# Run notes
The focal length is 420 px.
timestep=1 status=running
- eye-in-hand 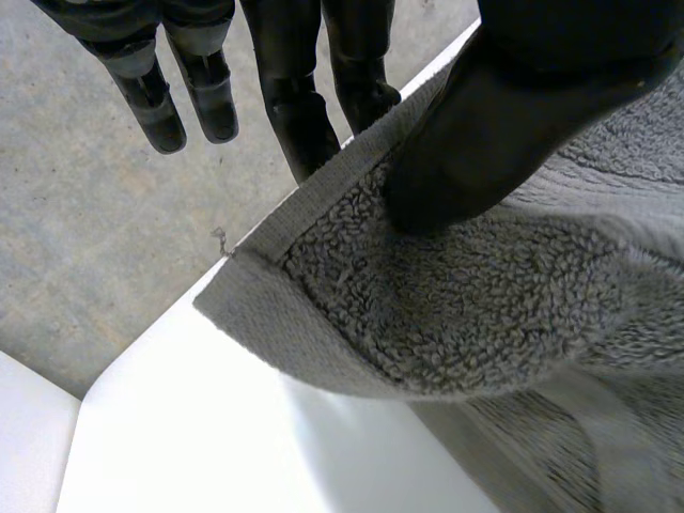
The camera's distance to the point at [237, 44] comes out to 563 millimetres.
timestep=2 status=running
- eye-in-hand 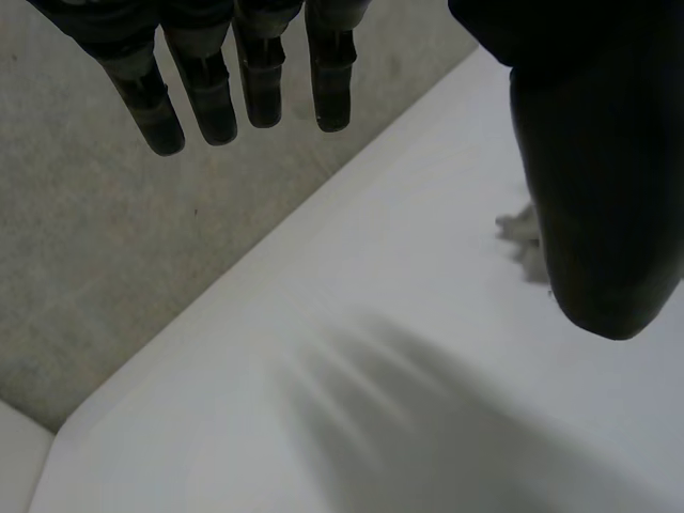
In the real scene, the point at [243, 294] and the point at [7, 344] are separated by 328 millimetres, point to point.
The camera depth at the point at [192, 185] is 623 millimetres.
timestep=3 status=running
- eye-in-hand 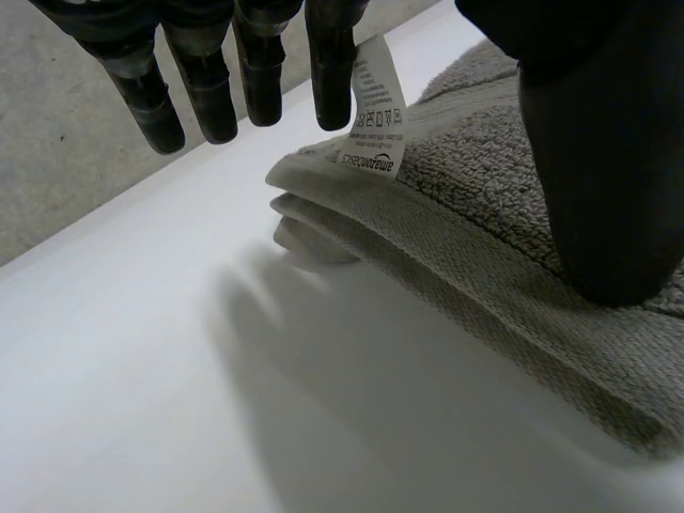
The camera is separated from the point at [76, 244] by 536 millimetres.
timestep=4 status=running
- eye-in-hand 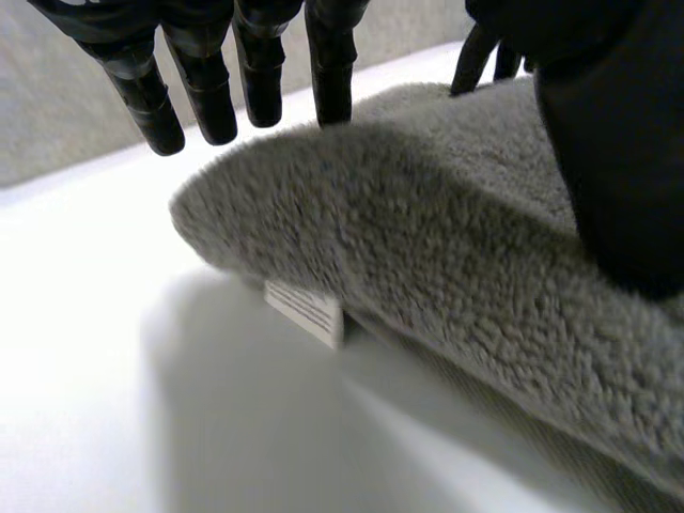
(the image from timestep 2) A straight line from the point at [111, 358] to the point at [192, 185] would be 282 millimetres long.
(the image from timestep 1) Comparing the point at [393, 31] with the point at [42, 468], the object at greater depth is the point at [393, 31].
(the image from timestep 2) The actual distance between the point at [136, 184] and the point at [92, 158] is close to 62 millimetres.
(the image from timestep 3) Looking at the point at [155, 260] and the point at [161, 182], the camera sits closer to the point at [155, 260].
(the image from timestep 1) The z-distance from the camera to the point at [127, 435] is 380 millimetres.
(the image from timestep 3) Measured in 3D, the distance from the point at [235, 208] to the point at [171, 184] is 156 millimetres.
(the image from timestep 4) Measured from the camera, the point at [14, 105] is 545 millimetres away.
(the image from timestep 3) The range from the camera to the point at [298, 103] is 626 millimetres.
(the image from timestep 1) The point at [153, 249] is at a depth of 568 millimetres.
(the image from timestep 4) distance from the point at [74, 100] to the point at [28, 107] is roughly 53 millimetres
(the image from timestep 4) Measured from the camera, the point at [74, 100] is 579 millimetres away.
